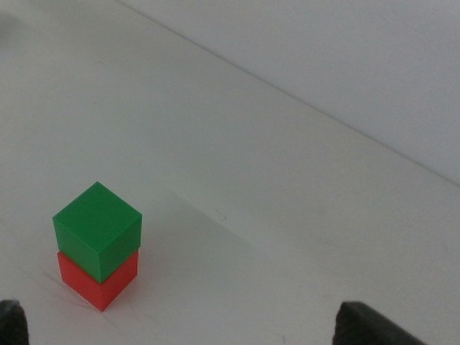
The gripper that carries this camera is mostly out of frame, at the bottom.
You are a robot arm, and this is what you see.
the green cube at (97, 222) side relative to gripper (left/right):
Left
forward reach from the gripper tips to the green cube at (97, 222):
25.4 cm
